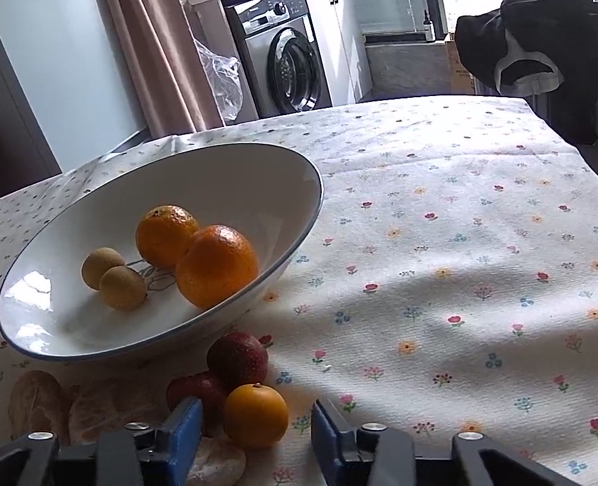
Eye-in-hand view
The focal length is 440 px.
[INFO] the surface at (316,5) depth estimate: 199 centimeters
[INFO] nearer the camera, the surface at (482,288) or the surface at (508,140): the surface at (482,288)
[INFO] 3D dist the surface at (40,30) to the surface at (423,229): 104 centimeters
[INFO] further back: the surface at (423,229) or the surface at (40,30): the surface at (40,30)
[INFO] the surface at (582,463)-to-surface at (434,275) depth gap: 9 centimeters
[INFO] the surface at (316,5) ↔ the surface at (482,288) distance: 215 centimeters
